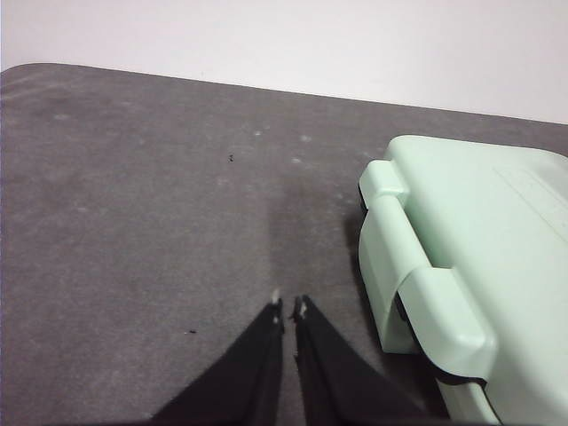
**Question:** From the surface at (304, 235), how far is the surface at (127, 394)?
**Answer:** 7.3 inches

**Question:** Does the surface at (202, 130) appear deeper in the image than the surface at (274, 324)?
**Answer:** Yes

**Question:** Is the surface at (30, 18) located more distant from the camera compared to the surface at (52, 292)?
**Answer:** Yes

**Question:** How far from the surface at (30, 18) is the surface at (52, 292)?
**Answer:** 21.2 inches

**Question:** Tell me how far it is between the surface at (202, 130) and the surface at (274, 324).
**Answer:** 17.2 inches

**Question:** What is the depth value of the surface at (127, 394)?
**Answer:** 8.4 inches

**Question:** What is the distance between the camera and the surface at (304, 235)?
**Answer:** 13.8 inches

